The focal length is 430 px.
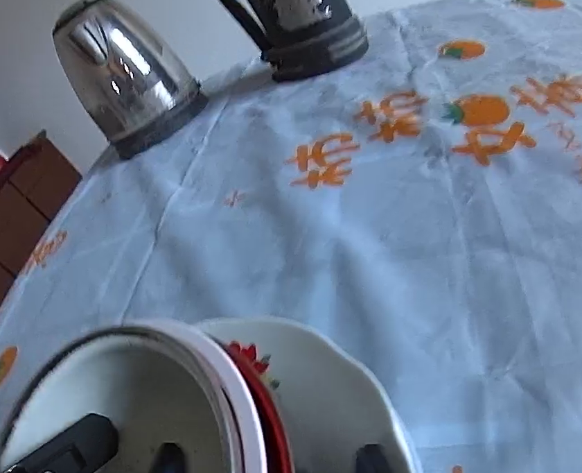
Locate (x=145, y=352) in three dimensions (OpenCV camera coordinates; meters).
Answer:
(-0.047, 0.036, 0.127)

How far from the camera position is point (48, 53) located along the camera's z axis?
183.3cm

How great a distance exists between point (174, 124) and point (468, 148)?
418 millimetres

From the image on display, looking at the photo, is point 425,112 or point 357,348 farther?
point 425,112

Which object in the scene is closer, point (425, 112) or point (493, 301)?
point (493, 301)

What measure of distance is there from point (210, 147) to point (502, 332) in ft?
1.224

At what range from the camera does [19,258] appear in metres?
1.901

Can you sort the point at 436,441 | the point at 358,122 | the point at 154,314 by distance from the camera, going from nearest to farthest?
the point at 436,441 → the point at 154,314 → the point at 358,122

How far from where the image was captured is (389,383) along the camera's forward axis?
17.5cm

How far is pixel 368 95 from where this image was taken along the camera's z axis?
1.298 feet

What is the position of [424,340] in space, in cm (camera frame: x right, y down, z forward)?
(6.1, 4.5, 18.4)

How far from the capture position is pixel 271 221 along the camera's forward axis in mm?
303

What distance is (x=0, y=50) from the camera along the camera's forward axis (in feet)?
5.914

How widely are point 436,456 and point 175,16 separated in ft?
6.462

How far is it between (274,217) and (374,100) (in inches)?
6.49

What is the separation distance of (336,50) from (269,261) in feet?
1.052

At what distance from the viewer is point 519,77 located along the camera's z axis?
0.325 m

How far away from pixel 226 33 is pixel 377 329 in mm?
1833

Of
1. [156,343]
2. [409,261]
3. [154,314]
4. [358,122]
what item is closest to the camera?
[156,343]

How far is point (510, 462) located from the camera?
12.8 centimetres

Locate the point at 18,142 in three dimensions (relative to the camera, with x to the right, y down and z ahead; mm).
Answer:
(-1685, -706, 2279)

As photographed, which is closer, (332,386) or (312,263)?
(332,386)

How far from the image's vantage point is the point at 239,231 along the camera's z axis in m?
0.312
